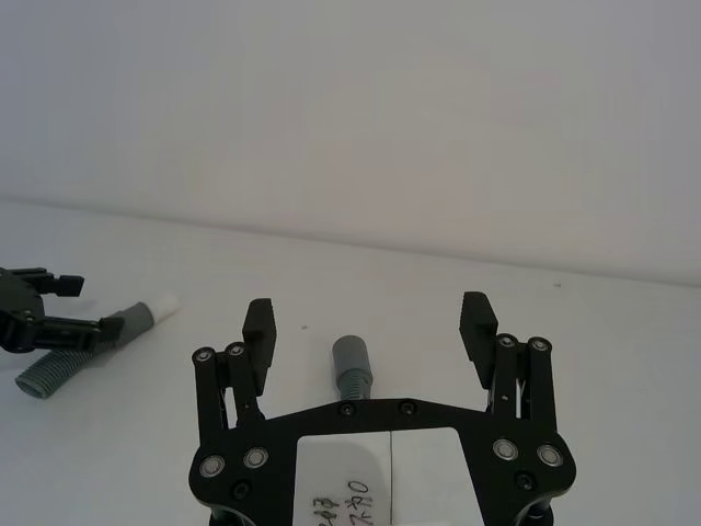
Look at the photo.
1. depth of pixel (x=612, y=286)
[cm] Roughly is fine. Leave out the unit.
46
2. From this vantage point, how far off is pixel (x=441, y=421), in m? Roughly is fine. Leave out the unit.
0.11
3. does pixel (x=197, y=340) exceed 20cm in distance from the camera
yes
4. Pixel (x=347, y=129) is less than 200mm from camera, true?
no
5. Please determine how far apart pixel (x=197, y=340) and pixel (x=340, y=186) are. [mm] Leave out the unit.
220
